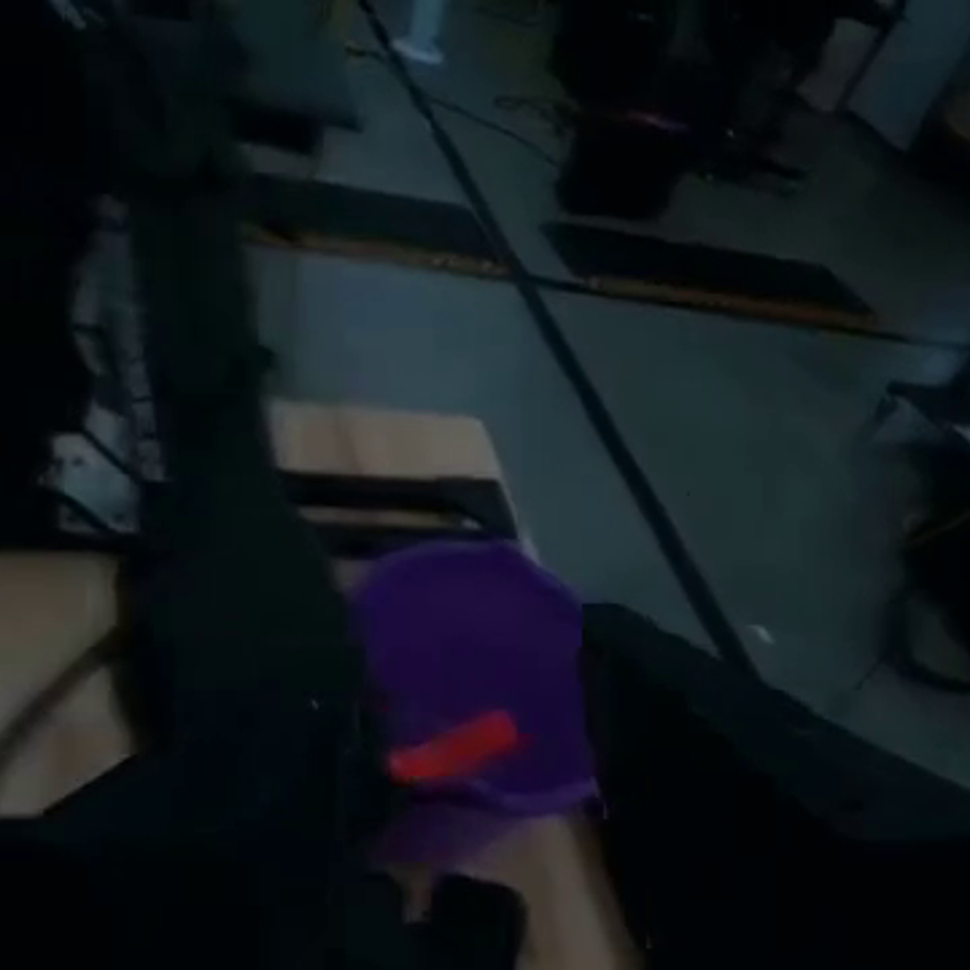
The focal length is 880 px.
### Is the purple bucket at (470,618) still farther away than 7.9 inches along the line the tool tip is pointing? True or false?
True

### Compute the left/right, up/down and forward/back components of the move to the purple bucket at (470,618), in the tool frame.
Right 1.4 inches, then down 8.2 inches, then forward 15.0 inches

